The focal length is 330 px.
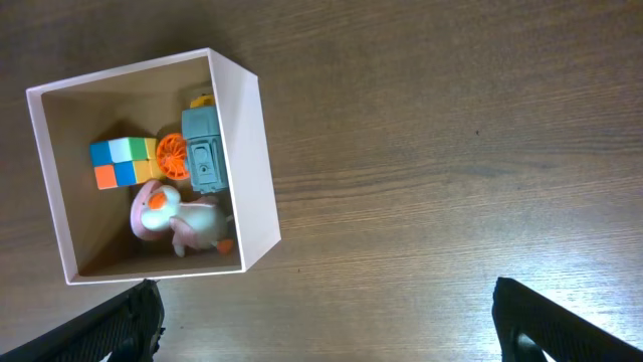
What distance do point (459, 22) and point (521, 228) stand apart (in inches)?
8.46

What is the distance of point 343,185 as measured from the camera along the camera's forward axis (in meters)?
0.355

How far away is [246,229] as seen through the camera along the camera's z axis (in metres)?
0.284

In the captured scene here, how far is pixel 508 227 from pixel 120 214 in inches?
16.82

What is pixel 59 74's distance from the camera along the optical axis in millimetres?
408

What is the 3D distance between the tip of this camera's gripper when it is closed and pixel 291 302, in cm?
30.5

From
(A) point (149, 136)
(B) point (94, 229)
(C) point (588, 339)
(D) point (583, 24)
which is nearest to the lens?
(C) point (588, 339)

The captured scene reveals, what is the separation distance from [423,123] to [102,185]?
347 millimetres

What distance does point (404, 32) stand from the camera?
33.0 centimetres

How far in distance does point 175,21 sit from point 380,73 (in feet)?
0.798

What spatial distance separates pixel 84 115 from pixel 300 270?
0.290m

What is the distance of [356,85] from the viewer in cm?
34.3

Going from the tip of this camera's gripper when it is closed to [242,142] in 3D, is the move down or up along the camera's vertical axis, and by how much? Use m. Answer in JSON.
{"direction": "up", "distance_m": 0.069}

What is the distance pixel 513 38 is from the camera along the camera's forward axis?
312mm

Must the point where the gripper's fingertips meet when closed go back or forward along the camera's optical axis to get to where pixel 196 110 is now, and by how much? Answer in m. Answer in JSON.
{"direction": "forward", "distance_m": 0.209}

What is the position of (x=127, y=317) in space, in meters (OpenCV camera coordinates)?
(-0.048, 0.035, 0.081)

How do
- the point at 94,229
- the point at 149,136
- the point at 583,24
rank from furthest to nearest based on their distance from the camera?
the point at 149,136 > the point at 94,229 > the point at 583,24

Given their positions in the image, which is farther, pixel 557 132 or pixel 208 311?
pixel 208 311

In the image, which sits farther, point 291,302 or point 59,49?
point 59,49

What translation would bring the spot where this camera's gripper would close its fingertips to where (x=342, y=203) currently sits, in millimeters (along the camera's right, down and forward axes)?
(26, -9, 263)

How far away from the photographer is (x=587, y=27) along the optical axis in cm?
30.0

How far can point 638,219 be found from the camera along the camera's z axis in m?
0.307

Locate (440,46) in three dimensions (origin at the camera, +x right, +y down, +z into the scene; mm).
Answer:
(122, -134, 325)

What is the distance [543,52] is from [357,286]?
0.983ft

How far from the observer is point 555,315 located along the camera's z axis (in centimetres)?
6.9

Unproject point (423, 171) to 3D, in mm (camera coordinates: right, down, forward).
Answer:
(109, -9, 339)

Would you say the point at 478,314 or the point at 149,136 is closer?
the point at 478,314
